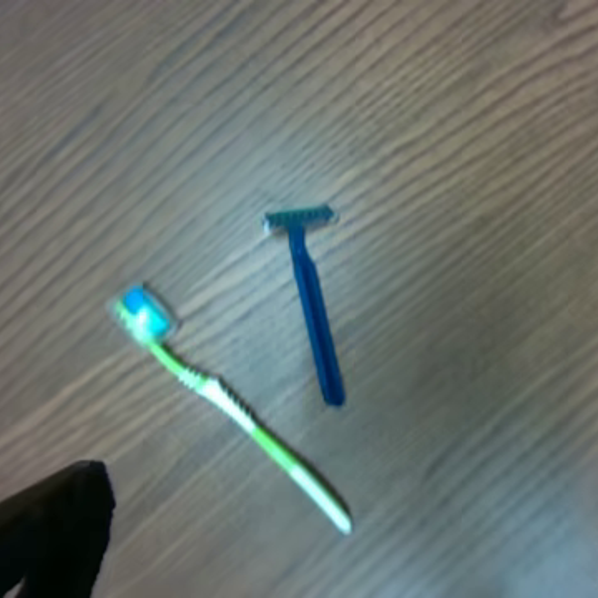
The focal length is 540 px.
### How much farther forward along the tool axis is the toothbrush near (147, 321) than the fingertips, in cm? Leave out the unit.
20

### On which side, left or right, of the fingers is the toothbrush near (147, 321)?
left

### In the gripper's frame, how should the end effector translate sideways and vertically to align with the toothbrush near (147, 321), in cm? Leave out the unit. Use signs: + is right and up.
-12, -7

